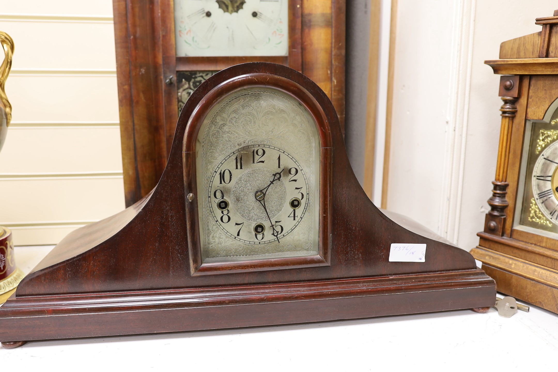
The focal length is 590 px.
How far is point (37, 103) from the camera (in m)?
0.84
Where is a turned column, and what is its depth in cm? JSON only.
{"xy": [503, 156], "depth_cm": 66.1}
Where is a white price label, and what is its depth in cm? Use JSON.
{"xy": [407, 253], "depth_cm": 61.4}
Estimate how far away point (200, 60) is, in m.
0.85
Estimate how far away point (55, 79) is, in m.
0.84
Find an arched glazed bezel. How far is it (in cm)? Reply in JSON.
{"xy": [192, 174], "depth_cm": 57.0}
